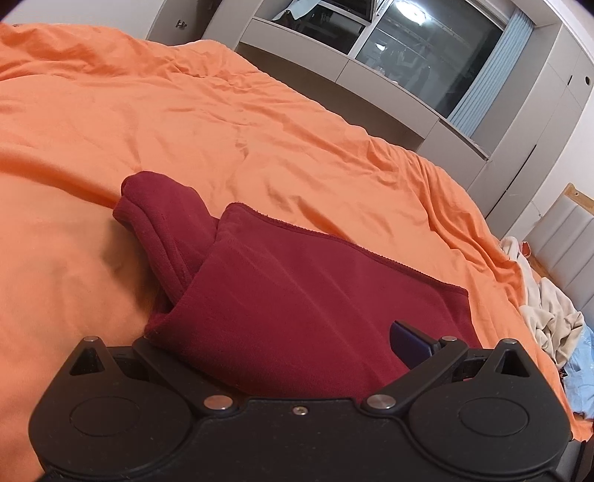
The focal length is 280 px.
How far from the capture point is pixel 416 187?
0.83 meters

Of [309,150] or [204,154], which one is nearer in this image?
[204,154]

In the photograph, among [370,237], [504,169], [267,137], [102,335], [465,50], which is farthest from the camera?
[465,50]

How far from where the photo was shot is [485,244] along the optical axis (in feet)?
2.57

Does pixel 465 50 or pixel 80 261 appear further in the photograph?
pixel 465 50

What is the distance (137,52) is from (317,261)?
0.78 meters

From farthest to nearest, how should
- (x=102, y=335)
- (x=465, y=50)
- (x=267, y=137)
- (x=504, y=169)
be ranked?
1. (x=465, y=50)
2. (x=504, y=169)
3. (x=267, y=137)
4. (x=102, y=335)

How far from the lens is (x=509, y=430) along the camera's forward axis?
0.131 feet

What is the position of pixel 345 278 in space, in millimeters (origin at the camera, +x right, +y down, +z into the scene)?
(49, 26, 313)

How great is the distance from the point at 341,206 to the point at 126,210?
428 millimetres

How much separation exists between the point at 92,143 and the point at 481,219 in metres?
1.06

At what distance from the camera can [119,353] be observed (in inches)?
3.17

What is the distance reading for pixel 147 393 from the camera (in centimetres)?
5.8

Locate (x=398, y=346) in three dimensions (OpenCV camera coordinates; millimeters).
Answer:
(48, 45, 128)

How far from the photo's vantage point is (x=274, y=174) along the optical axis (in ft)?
1.51

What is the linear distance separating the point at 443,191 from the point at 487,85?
5.955ft

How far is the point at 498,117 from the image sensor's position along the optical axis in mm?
1555

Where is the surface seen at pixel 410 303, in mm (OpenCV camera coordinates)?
(140, 62, 338)

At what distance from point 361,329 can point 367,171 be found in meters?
0.65

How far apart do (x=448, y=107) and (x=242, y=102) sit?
218.6 cm

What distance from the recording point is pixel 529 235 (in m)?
1.26

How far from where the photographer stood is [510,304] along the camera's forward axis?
0.60m

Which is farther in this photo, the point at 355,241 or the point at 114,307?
the point at 355,241
